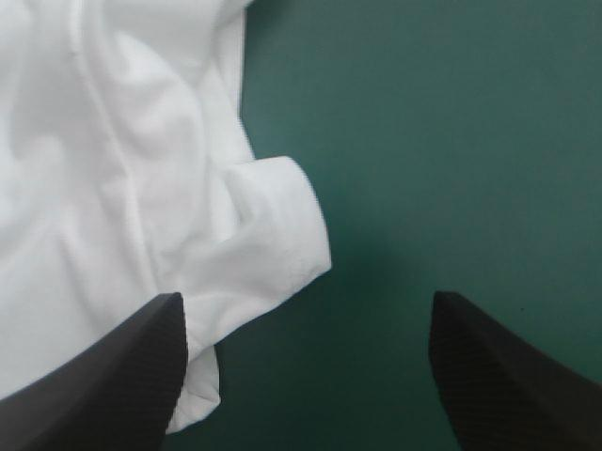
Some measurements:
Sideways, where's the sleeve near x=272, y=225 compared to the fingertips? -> 1.3 cm left.
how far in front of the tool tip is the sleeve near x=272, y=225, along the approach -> 6.5 cm.
